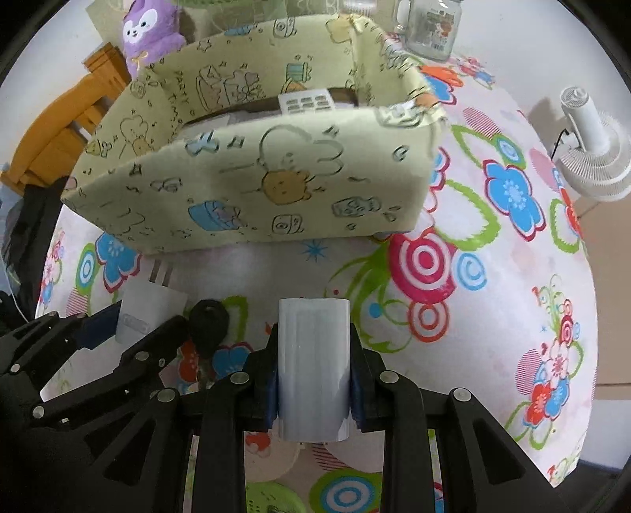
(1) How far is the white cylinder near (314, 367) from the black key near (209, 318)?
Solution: around 9.4 centimeters
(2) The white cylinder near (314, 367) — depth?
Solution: around 8.1 centimeters
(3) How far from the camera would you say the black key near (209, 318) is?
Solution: around 14.6 centimeters
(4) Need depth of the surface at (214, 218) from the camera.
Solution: around 11.6 centimeters
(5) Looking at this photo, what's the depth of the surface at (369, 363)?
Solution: around 8.6 centimeters
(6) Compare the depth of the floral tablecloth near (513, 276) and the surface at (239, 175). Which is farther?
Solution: the floral tablecloth near (513, 276)
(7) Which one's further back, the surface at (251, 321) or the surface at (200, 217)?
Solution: the surface at (251, 321)
